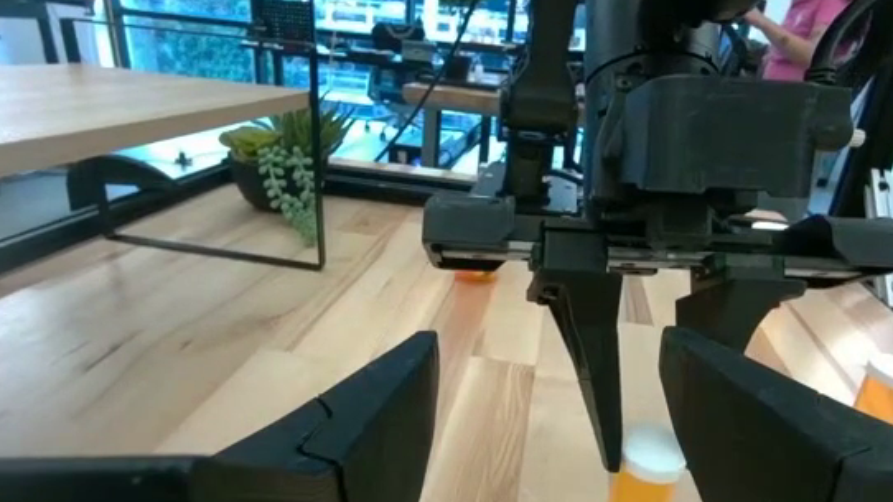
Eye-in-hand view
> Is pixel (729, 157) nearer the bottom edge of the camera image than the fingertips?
No
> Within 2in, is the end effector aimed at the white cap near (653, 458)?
No
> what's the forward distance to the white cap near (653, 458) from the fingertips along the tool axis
62mm
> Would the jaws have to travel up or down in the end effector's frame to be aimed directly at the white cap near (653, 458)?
Down
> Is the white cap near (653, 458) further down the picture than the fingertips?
Yes
